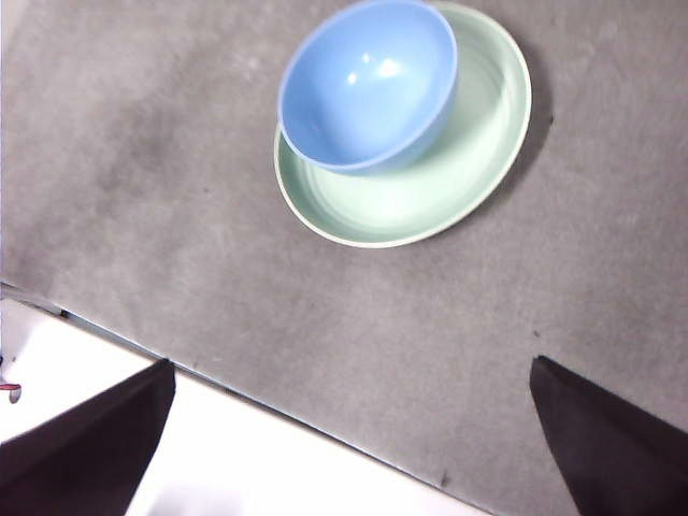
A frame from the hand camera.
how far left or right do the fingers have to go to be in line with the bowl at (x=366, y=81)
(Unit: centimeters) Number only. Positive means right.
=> +1.1
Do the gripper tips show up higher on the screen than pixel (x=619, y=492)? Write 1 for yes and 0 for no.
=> 1
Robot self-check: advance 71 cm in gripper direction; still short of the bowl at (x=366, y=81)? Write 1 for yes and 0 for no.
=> 0
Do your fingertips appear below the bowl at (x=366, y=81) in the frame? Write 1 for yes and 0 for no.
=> 1
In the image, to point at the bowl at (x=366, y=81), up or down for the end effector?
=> up
